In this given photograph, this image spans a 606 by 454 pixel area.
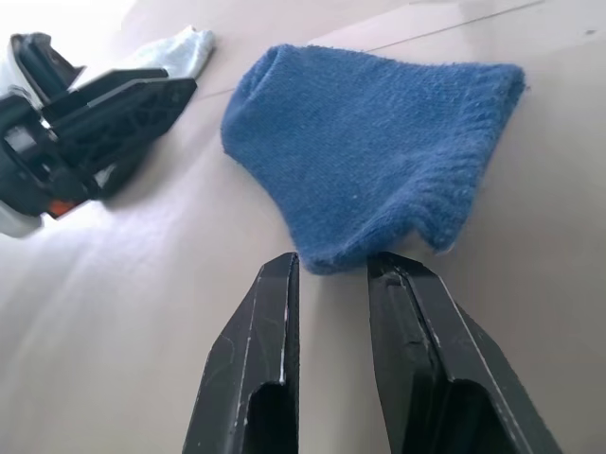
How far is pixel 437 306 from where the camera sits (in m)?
0.067

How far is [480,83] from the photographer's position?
109 mm

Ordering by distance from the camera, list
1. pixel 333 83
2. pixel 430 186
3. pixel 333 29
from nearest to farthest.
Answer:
pixel 430 186
pixel 333 83
pixel 333 29

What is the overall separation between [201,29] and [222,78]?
115mm

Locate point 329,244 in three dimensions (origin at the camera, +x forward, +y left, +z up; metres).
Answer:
(0.113, -0.009, -0.005)

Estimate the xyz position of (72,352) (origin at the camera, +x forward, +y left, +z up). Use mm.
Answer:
(186, 114, -63)

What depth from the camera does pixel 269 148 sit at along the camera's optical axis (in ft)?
0.525

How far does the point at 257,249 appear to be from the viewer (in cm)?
14.9

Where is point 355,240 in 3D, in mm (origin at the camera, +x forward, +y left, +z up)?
(97, -14, -3)

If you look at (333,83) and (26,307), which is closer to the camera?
(333,83)

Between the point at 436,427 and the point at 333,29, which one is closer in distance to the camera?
the point at 436,427

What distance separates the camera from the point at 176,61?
286 millimetres

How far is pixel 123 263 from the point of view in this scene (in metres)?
0.201

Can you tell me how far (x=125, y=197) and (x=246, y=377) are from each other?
0.215m

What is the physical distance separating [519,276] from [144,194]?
20.5cm

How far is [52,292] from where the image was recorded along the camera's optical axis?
23.0cm

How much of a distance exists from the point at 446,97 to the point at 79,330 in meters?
0.201

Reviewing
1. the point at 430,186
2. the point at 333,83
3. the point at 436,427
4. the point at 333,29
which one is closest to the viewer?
the point at 436,427

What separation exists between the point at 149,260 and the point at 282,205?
89 millimetres

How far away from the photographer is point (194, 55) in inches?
10.84

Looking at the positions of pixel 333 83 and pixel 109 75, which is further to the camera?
pixel 109 75

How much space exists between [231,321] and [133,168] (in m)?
0.220

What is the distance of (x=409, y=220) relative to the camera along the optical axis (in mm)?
86
